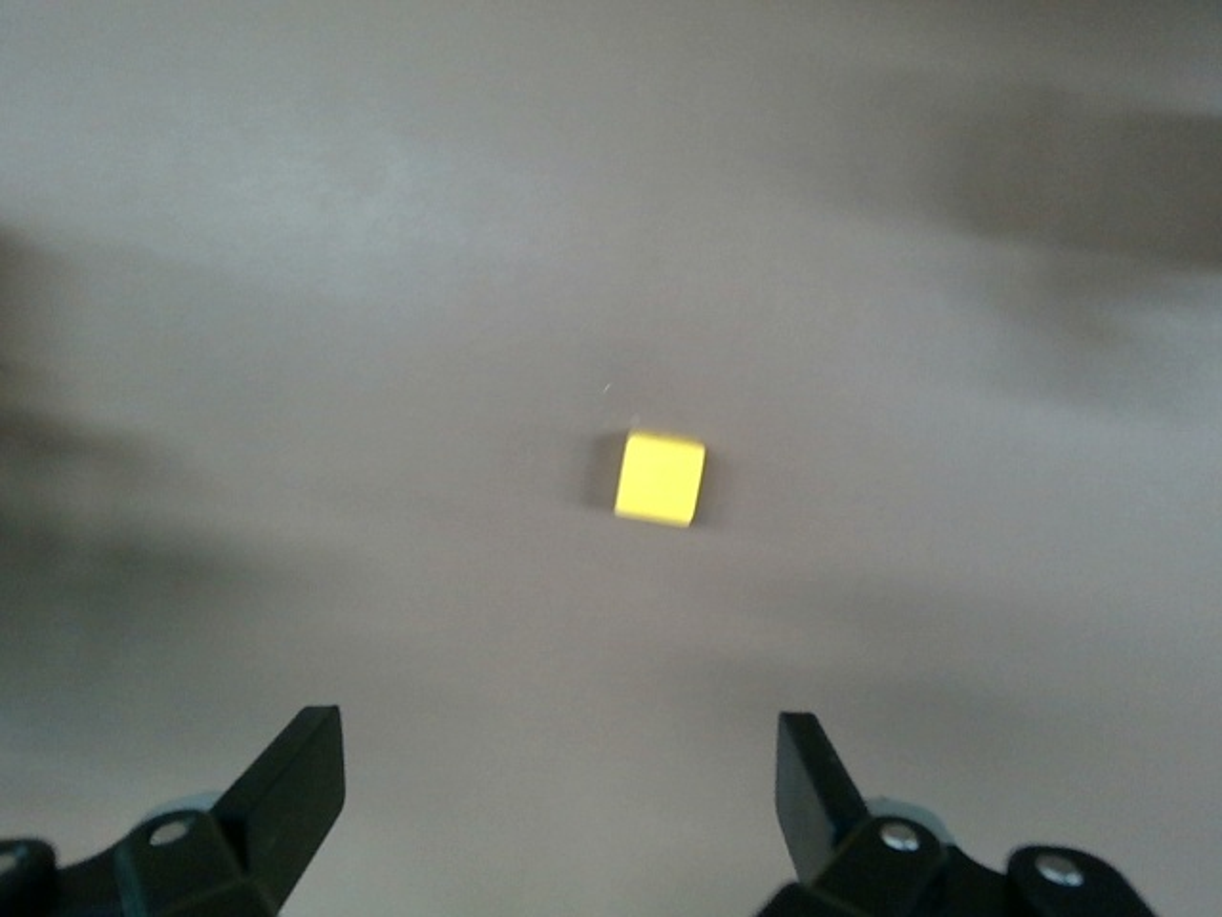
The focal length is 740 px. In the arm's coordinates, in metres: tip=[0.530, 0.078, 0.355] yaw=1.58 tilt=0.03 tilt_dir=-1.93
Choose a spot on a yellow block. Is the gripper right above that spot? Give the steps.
Yellow block: pixel (663, 467)
Where the gripper would land: (612, 493)
Offset right in the picture: about 0.034 m
Offset up in the picture: about 0.024 m
Picture right, in the arm's axes = (cos(yaw), sin(yaw)) = (cos(1.58), sin(1.58)) = (-0.009, 1.000)
Picture up, in the arm's axes = (-sin(yaw), cos(yaw)) = (-1.000, -0.009)
Move = offset right * picture right + offset up * picture up = 0.034 * (-0.009, 1.000) + 0.024 * (-1.000, -0.009) = (-0.024, 0.034) m
Goal = tip + move = (0.530, 0.078) + (-0.024, 0.034) = (0.506, 0.112) m
Length of the move = sqrt((-0.024)^2 + 0.034^2) = 0.042 m
Lined up (within 0.02 m)? 0.042 >= 0.02, so no
